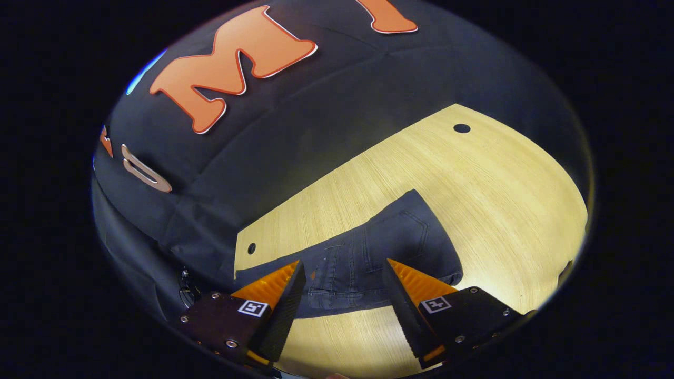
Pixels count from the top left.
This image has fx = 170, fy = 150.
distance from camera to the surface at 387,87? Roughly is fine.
34 cm
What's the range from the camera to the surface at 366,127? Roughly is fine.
44 cm
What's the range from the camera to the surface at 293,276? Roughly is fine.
12 cm
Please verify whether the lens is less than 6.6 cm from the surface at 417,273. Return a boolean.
false
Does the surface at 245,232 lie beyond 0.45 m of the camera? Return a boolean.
true
